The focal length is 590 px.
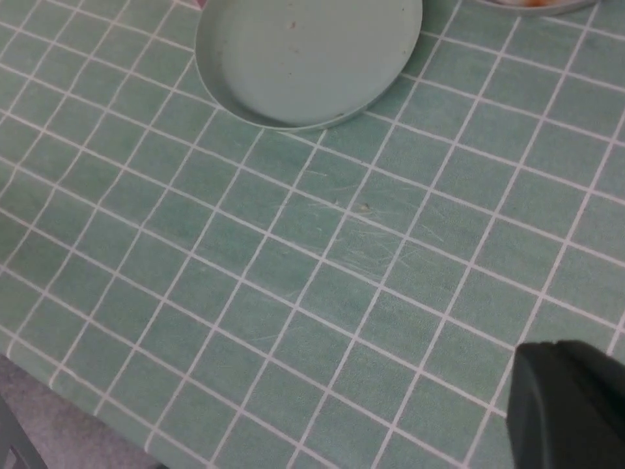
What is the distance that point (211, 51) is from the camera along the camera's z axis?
51.2cm

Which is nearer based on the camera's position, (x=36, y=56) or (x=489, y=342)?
(x=489, y=342)

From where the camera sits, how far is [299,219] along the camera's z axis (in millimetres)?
442

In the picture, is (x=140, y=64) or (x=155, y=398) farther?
(x=140, y=64)

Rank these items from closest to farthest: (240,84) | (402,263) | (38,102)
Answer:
(402,263) → (240,84) → (38,102)

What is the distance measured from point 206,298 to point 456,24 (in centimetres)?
28.6

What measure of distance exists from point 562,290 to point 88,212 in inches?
14.52

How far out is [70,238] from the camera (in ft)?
1.606

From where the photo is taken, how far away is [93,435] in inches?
50.22

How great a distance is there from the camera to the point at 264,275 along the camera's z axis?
43.4 centimetres

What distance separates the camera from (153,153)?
49.8cm

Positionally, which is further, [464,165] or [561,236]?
[464,165]

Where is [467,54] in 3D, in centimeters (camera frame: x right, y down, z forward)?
(11.8, -13.7, 45.3)

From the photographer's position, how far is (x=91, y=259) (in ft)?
1.564

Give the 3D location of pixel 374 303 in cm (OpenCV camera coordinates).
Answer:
(4.3, 4.8, 40.5)

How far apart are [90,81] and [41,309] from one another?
0.213 metres

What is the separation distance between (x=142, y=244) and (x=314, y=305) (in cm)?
15.2

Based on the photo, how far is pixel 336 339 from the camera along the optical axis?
40.3cm

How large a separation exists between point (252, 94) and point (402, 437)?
11.46 inches

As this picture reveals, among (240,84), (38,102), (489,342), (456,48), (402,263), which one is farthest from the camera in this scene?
(38,102)

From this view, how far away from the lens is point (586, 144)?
405 mm

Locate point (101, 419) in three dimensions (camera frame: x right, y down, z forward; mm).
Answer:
(-152, 134, 428)

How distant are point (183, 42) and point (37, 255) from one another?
0.223 m
